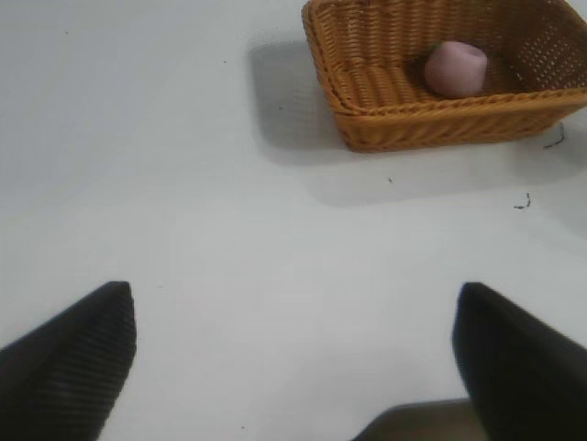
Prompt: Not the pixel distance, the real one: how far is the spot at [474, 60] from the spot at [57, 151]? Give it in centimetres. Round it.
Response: 39 centimeters

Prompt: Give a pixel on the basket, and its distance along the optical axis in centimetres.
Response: [413, 124], 38 centimeters

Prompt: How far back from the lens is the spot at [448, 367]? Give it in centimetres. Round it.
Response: 32 centimeters

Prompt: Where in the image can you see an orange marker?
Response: Not found

